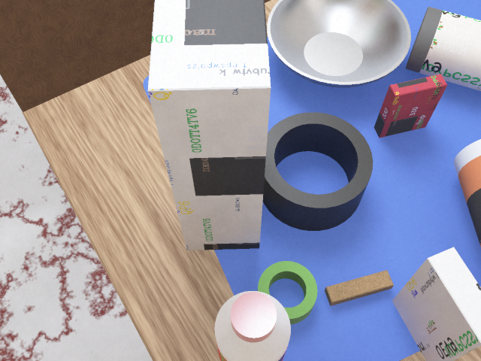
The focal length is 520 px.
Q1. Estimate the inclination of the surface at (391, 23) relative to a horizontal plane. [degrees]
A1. 50

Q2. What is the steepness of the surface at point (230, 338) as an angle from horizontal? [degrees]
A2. 58

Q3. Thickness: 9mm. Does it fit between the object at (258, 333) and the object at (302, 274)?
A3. no

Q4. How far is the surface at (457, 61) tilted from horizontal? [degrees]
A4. 66

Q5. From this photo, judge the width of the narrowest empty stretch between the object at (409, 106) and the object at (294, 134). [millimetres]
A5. 41

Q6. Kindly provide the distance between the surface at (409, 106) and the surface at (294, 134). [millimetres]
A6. 115

